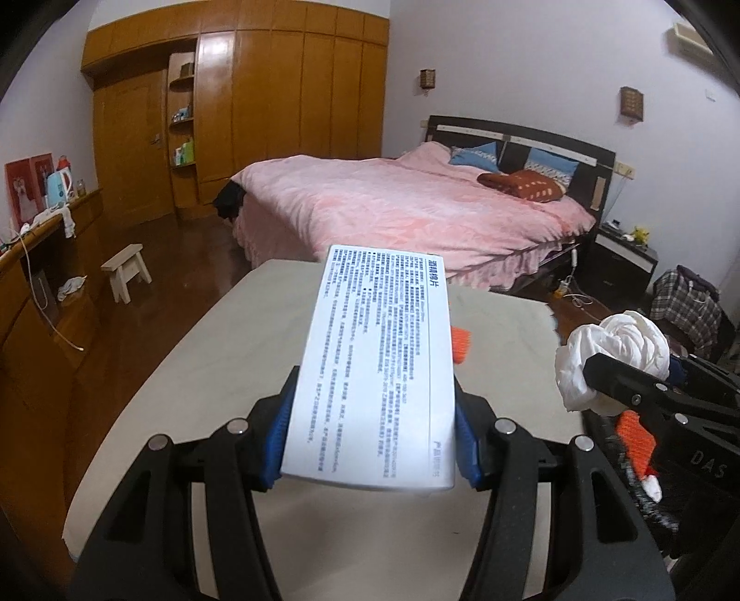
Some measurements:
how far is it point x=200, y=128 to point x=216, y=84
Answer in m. 0.489
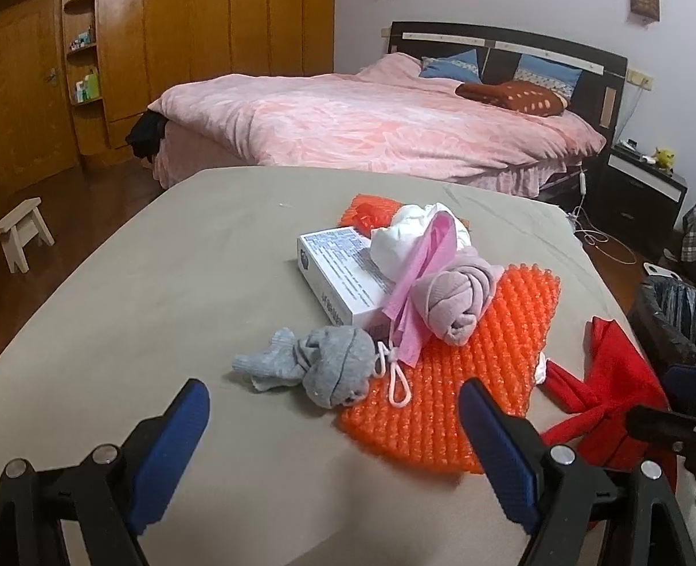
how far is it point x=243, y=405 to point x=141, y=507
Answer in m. 0.138
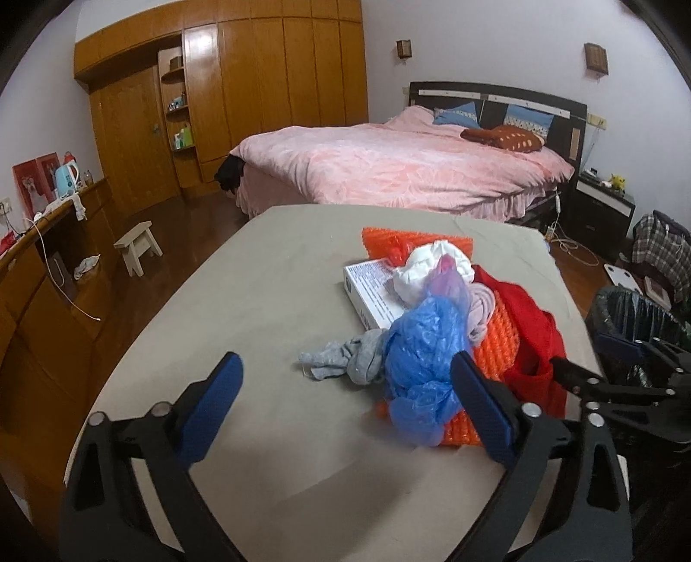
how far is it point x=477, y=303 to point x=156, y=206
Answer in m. 3.684
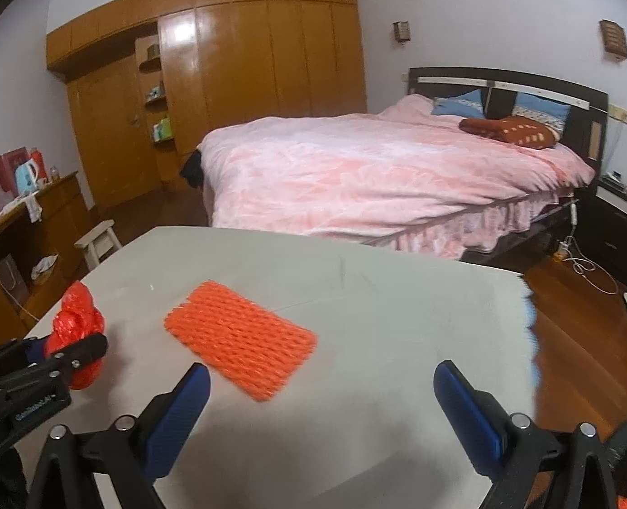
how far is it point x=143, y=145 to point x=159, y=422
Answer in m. 3.650
